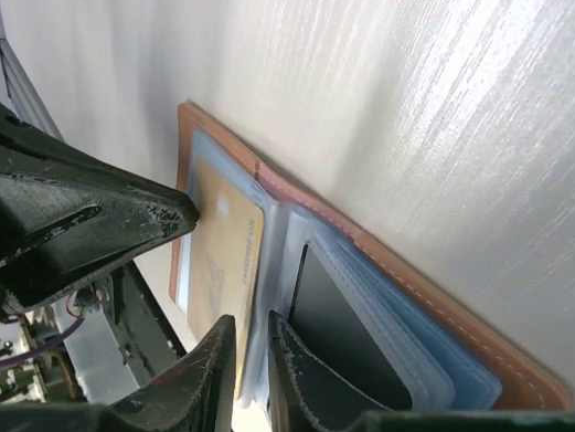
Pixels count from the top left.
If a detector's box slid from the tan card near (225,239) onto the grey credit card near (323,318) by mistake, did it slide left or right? right
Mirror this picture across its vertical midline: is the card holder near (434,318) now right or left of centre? left
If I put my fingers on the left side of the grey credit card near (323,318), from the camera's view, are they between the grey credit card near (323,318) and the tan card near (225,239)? yes
